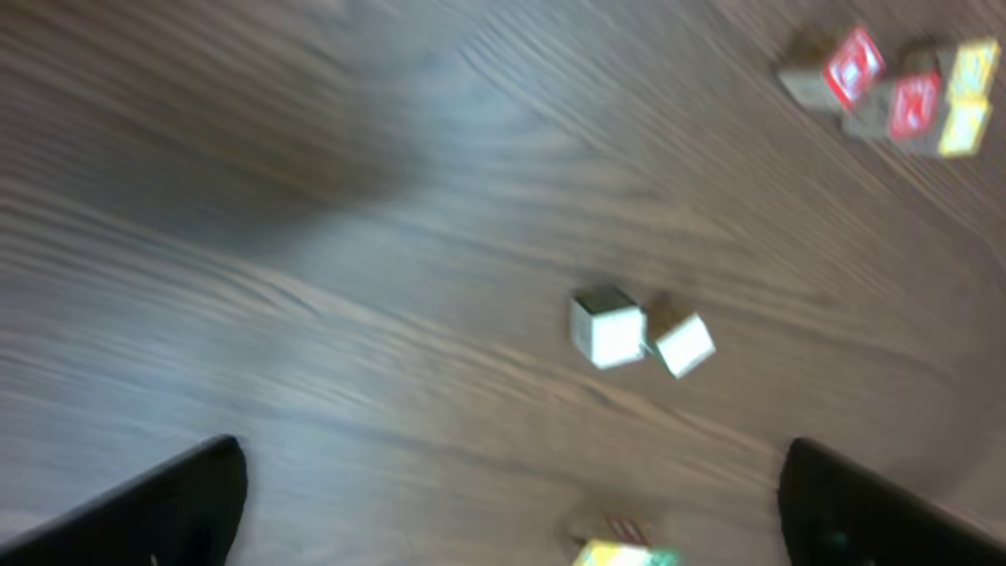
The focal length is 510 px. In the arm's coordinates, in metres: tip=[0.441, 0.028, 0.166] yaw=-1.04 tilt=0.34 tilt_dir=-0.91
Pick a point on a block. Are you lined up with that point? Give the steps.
Block: pixel (605, 313)
Going straight down, the gripper lands at: (384, 217)
Offset right in the picture ≈ 0.109 m
Offset up in the picture ≈ -0.055 m
Picture right, in the arm's axes = (cos(yaw), sin(yaw)) = (cos(-1.04), sin(-1.04)) = (0.506, -0.862)
Picture up, in the arm's axes = (-sin(yaw), cos(yaw)) = (0.862, 0.506)
Move = offset right · picture right + offset up · picture up = 0.109 · (0.506, -0.862) + (-0.055) · (0.862, 0.506) = (0.008, -0.122) m
Goal = tip + move = (0.441, 0.028) + (0.008, -0.122) = (0.449, -0.094) m
Length of the move = √(0.008² + (-0.122)²) = 0.122 m
Lined up (within 0.02 m)? 0.122 ≥ 0.02, so no
